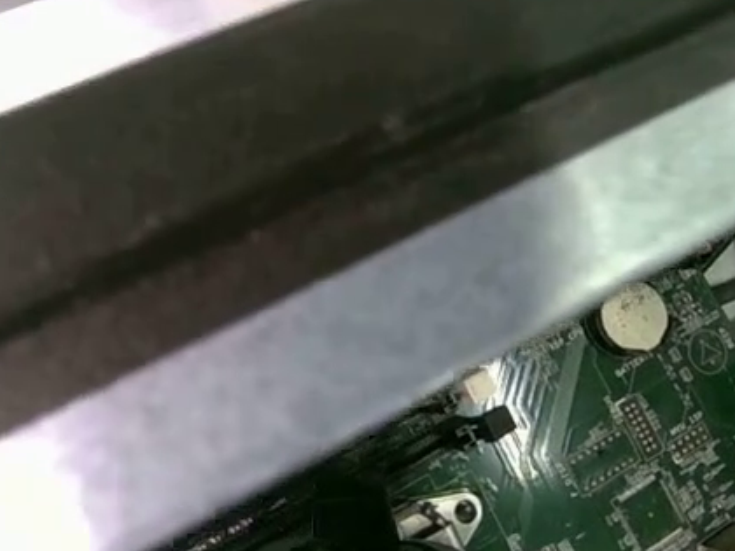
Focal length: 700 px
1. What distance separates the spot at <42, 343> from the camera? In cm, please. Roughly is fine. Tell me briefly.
The distance between the lens and the spot at <42, 343> is 3 cm.
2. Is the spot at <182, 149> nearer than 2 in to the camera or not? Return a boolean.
true
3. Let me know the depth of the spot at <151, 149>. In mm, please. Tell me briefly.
Seen from the camera, the spot at <151, 149> lies at a depth of 29 mm.
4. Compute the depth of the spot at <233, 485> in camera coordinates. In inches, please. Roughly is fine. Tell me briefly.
The spot at <233, 485> appears at a camera distance of 1 in.
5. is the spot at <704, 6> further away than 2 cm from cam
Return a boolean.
true
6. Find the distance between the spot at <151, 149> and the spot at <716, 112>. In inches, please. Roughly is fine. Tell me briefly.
Going straight from the spot at <151, 149> to the spot at <716, 112> covers 1 in.
